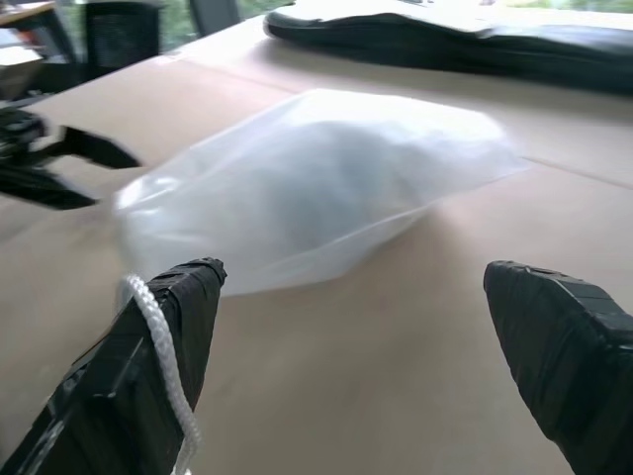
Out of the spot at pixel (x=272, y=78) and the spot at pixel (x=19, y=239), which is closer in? the spot at pixel (x=19, y=239)
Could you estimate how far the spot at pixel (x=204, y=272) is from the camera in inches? 3.5 inches
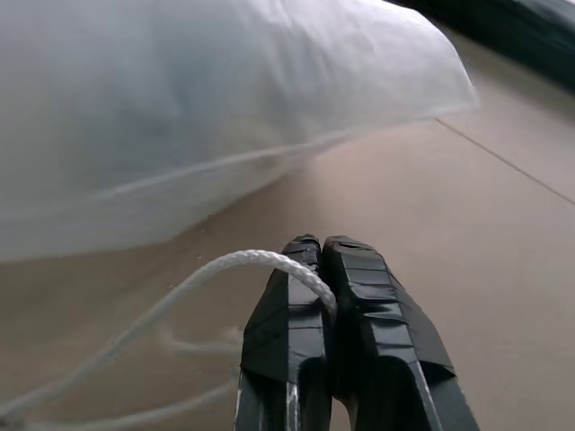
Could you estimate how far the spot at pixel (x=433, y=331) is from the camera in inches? 2.4 inches
